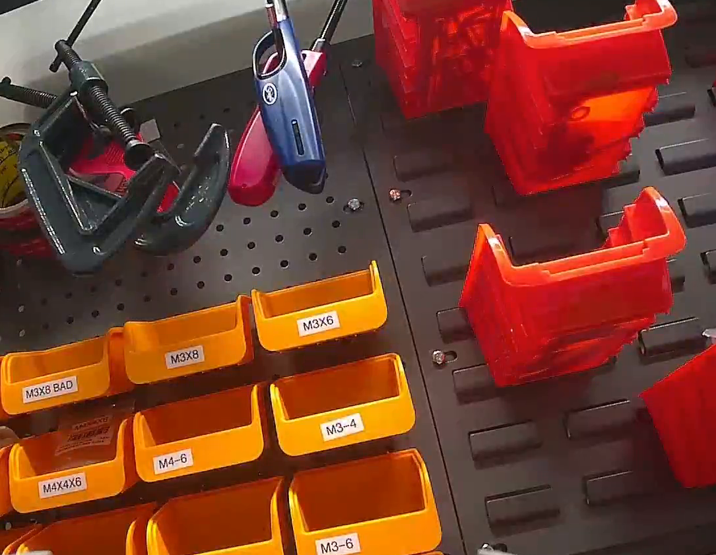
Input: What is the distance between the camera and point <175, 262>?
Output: Looks like 569 mm.
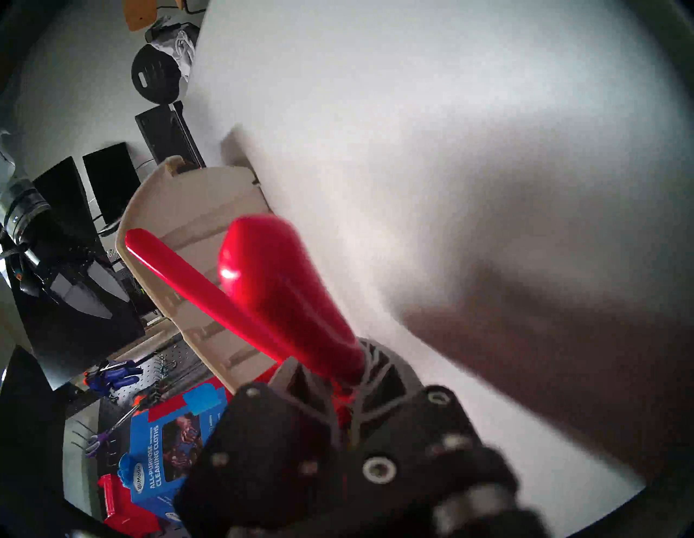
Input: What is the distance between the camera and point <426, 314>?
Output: Looks like 106 mm.
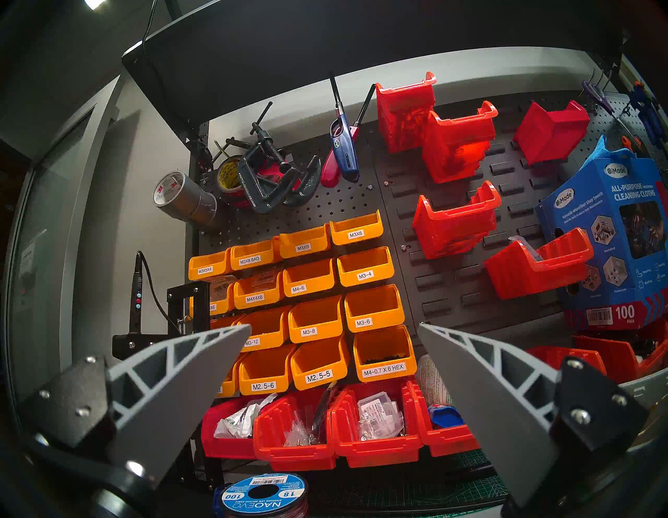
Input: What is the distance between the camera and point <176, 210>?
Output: Looks like 487 mm.
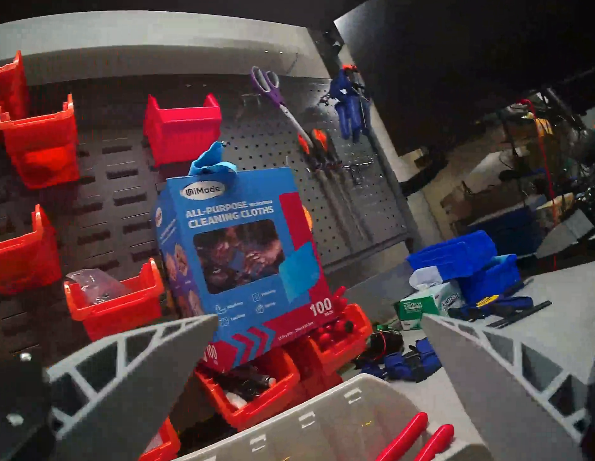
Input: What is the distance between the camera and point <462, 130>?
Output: Looks like 595 mm.
